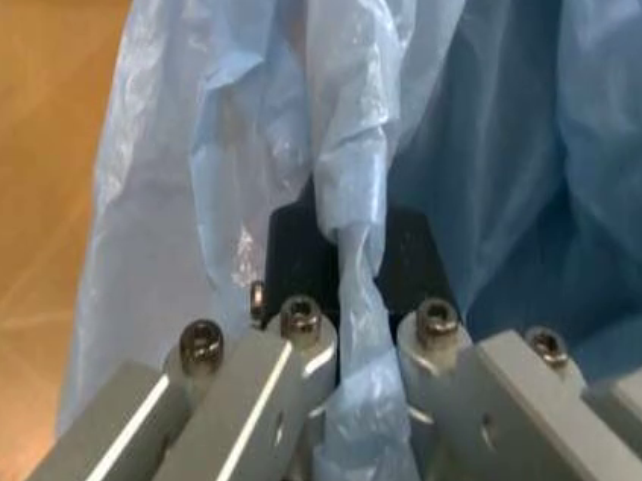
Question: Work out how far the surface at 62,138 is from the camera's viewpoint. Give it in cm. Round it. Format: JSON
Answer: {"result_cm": 66}

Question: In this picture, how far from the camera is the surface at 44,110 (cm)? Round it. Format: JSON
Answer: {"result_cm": 67}

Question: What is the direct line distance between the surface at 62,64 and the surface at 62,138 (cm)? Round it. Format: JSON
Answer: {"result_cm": 10}

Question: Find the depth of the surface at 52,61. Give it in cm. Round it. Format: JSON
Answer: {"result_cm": 70}

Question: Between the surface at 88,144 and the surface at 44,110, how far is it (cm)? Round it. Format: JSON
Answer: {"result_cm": 7}

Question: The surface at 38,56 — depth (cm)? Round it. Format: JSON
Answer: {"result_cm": 70}

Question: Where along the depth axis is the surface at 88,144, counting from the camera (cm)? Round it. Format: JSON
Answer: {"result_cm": 67}

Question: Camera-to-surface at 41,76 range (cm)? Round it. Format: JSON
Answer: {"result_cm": 69}

